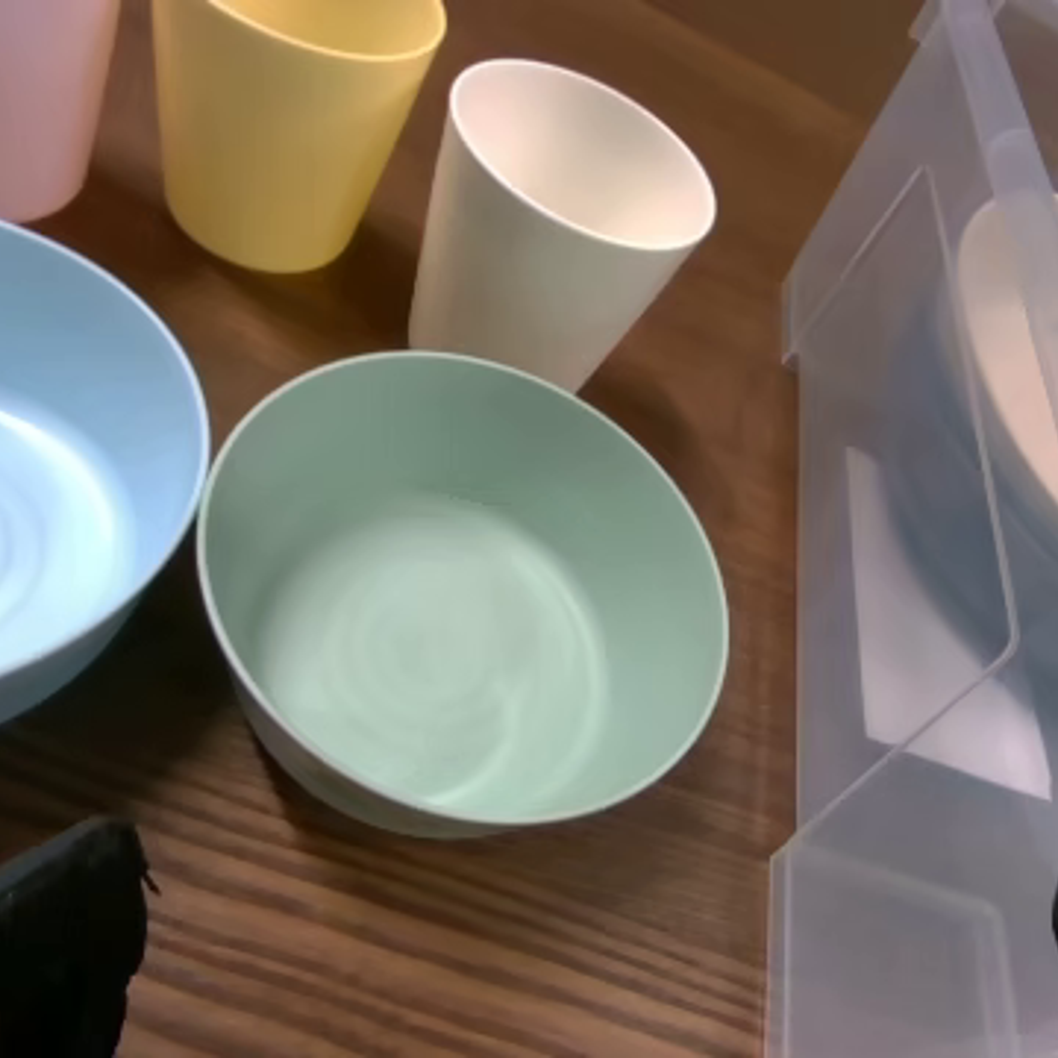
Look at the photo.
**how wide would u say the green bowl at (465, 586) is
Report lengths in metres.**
Approximately 0.114 metres.

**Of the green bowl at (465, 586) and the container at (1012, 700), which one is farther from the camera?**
That would be the green bowl.

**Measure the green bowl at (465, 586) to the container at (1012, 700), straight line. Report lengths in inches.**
It comes to 5.4 inches.

